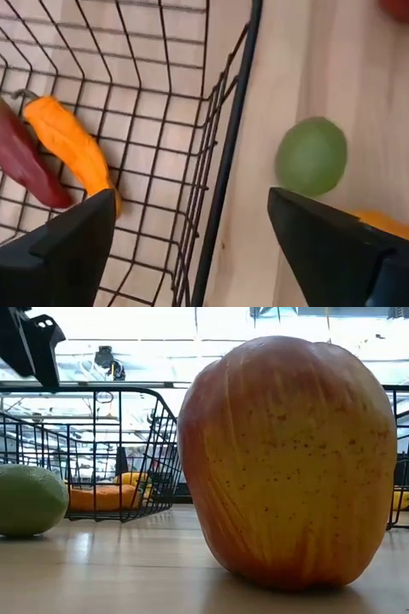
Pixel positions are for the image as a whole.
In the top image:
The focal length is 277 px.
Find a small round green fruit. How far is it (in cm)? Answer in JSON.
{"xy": [311, 157], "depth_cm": 18.8}
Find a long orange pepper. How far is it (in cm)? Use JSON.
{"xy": [68, 142], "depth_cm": 22.6}
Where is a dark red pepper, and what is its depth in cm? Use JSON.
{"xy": [16, 149], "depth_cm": 23.1}
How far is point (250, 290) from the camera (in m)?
0.224
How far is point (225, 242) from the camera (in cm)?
23.1
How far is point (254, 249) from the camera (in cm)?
22.7
